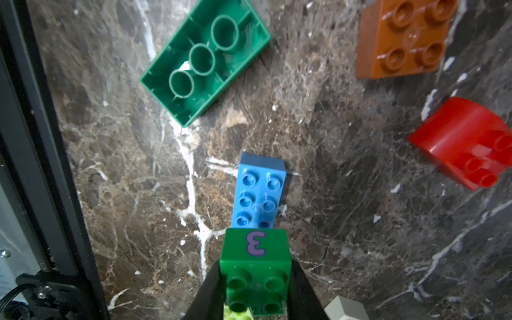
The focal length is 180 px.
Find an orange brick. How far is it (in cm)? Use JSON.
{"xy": [402, 27], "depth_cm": 8.5}
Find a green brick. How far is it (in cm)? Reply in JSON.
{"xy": [255, 264], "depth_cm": 7.7}
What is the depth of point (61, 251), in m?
0.184
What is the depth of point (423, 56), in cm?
8.8
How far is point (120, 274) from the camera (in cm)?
19.7
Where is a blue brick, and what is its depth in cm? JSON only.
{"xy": [262, 171], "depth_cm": 11.6}
